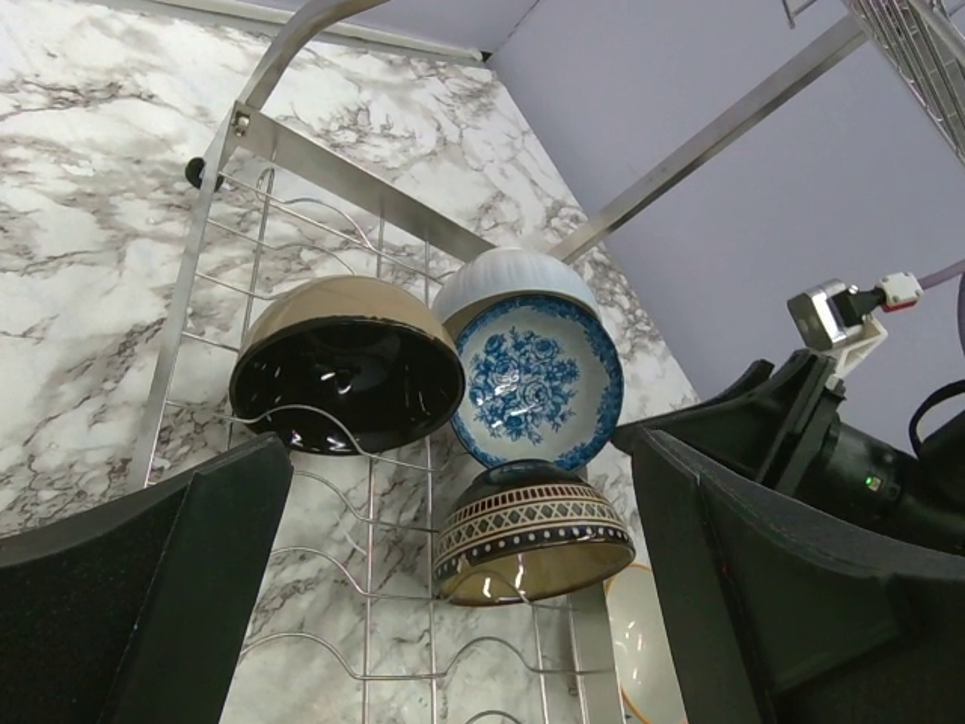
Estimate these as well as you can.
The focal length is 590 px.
would 30 mm of forward travel leave the gripper short of the rack located at (394, 647)
(Y/N) Answer: N
Along the approach direction, how far must the gripper still advance to reach the white bowl located at (498, 275) (millimeters)? Answer: 188 mm
does the dark patterned bowl located at (531, 534) fall within 84 mm of gripper tips
(Y/N) Answer: N
The gripper must shift which way to line up with the rack located at (394, 647), left or right? Answer: left
Horizontal alignment with the white bowl located at (498, 275) requires moving which way, left or right? Answer: right
